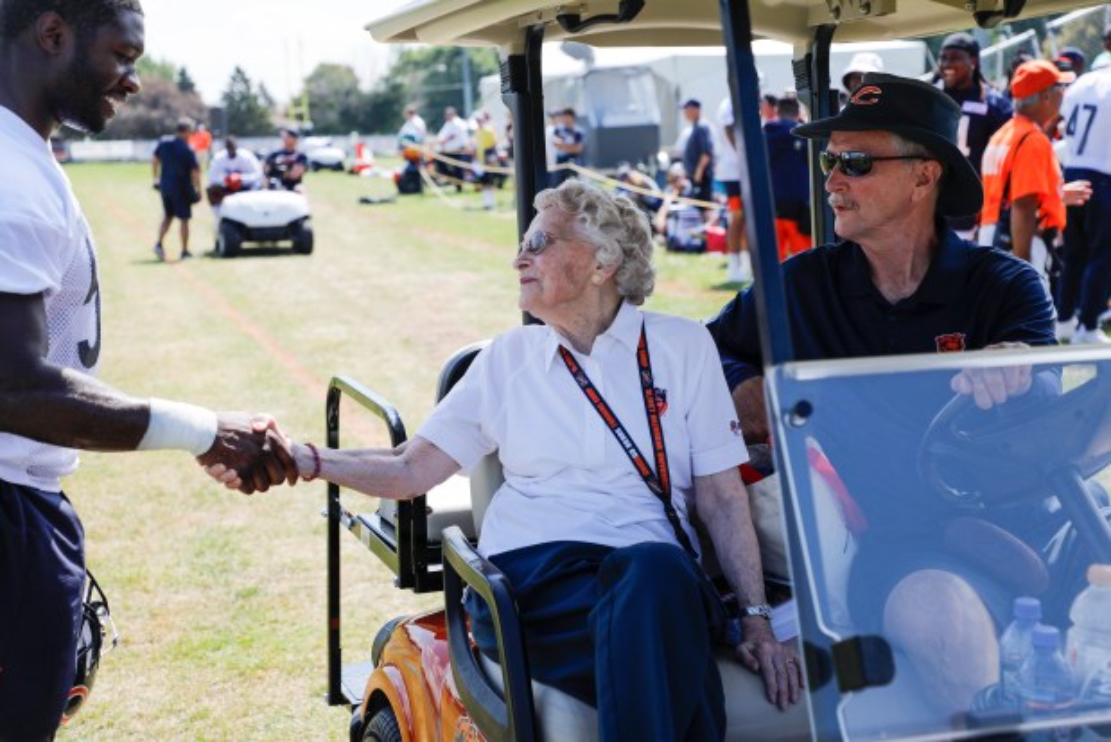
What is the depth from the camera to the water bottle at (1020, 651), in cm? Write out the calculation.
Edges: (1032, 597), (1004, 699)
Actual size parallel to the image plane ≈ 14.7 cm
Size in the image = sqrt((1032 - 1004)^2 + (699 - 597)^2) = 106 px
Focal length ≈ 1380 px
Distance = focal length * actual size / size in the image = 1380 * 14.7 / 106 = 191.4 cm
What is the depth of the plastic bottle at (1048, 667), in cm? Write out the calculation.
Edges: (1041, 623), (1049, 710)
Actual size parallel to the image plane ≈ 11.9 cm
Size in the image = sqrt((1049 - 1041)^2 + (710 - 623)^2) = 87 px
Distance = focal length * actual size / size in the image = 1380 * 11.9 / 87 = 188.8 cm
